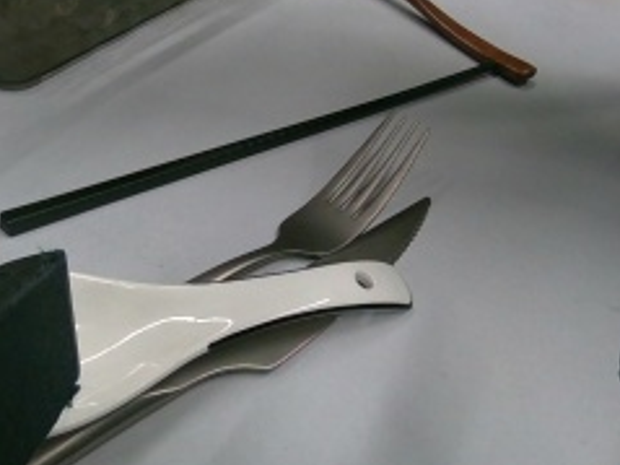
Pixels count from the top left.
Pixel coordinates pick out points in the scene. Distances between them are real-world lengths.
d(the point at 291,138, the point at 27,58): 10.7 centimeters
depth order the point at 27,58 vs the point at 385,445 - farther: the point at 27,58
the point at 439,458–the point at 258,388 distance: 5.0 centimeters
the point at 258,388 depth value: 15.0 centimeters
more distant of the point at 291,138 / the point at 439,458: the point at 291,138
depth order the point at 457,380 vs the point at 203,170 - farther: the point at 203,170
